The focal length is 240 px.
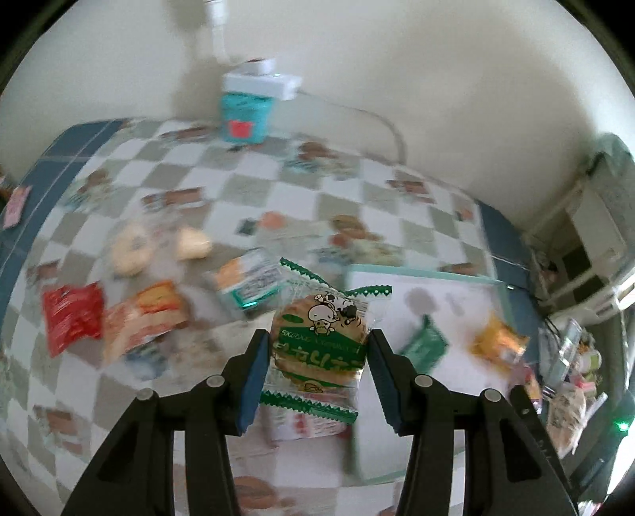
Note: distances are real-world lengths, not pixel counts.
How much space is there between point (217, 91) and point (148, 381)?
18.36 inches

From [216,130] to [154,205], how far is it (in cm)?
20.1

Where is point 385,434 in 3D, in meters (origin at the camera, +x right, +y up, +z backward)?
(0.073, -0.172, -0.211)

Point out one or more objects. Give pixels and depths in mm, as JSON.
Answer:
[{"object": "green cookie packet", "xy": [320, 341], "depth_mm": 102}, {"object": "checkered table", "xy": [278, 191], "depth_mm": 328}]

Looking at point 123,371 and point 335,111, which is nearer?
point 123,371

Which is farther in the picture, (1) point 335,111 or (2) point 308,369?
(1) point 335,111

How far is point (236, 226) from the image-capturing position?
11.20 inches

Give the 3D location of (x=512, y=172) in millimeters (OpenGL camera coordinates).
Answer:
(453, 233, -392)

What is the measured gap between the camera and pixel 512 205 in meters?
0.471

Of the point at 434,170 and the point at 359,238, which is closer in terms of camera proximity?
the point at 359,238

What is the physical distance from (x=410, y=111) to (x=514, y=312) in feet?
1.382

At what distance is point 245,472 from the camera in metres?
0.165

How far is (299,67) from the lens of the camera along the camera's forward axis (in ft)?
0.959

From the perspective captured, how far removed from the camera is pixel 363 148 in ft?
1.412

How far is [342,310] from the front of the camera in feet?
0.347

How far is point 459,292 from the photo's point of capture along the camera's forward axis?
32.5cm

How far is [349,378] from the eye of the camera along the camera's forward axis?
0.099 metres

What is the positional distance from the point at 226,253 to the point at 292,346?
0.196 m
